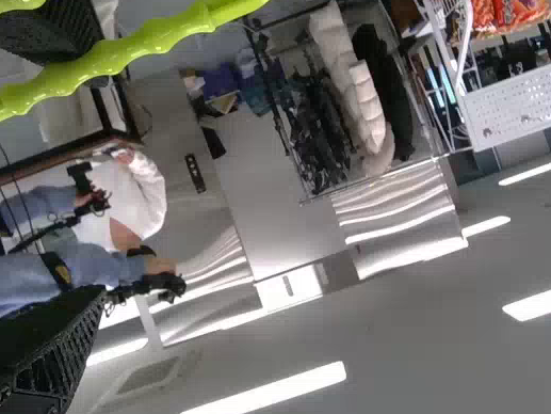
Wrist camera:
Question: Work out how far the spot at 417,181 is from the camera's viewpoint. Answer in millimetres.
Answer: 3676mm

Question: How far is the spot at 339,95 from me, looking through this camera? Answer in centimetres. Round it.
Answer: 339cm

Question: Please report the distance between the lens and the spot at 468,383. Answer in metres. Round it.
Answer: 2.33m

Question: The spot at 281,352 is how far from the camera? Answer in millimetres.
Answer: 3646mm

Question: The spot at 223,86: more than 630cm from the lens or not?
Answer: no

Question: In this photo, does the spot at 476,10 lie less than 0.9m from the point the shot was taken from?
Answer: no

